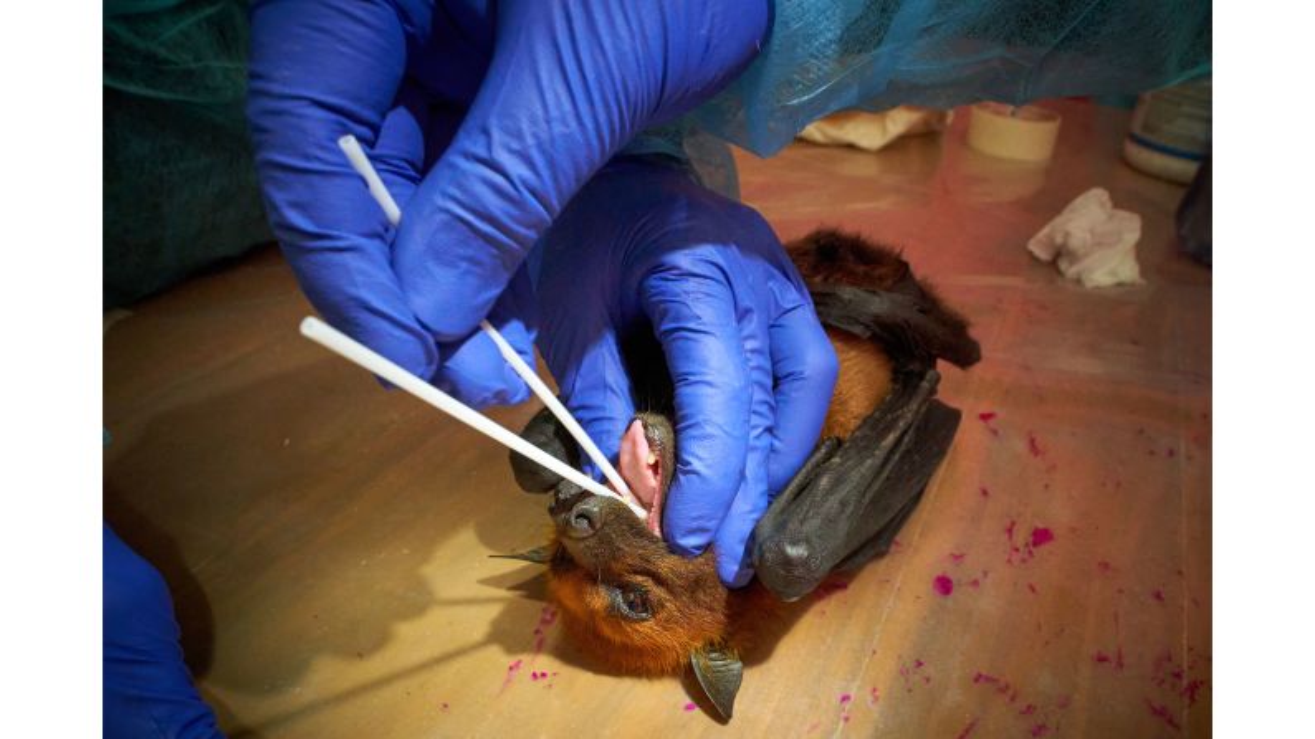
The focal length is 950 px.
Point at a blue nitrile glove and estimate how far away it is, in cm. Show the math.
Location: (698, 333)
Edge pixels: (606, 167), (751, 574)
Span in the image = √((751 − 606)² + (574 − 167)²) = 432 px
True span ≈ 16.1 cm
Distance = focal length × true span ÷ span in the image = 950 × 16.1 ÷ 432 = 35.4 cm
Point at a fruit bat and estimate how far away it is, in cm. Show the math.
Location: (799, 521)
Edge pixels: (578, 643), (951, 309)
Span in the image = √((951 − 578)² + (643 − 309)²) = 501 px
True span ≈ 18.4 cm
Distance = focal length × true span ÷ span in the image = 950 × 18.4 ÷ 501 = 34.9 cm
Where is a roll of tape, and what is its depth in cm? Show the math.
Location: (1013, 131)
Edge pixels: (968, 126), (1057, 136)
Span in the image = √((1057 − 968)² + (136 − 126)²) = 90 px
True span ≈ 6.8 cm
Distance = focal length × true span ÷ span in the image = 950 × 6.8 ÷ 90 = 71.8 cm
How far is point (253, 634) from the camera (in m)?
0.376
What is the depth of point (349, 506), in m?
0.431
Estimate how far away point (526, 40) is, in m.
0.274
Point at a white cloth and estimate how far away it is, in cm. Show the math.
Location: (1092, 242)
Edge pixels: (1037, 232), (1135, 252)
Span in the image = √((1135 − 1037)² + (252 − 232)²) = 100 px
True span ≈ 6.0 cm
Distance = focal length × true span ÷ span in the image = 950 × 6.0 ÷ 100 = 57.0 cm
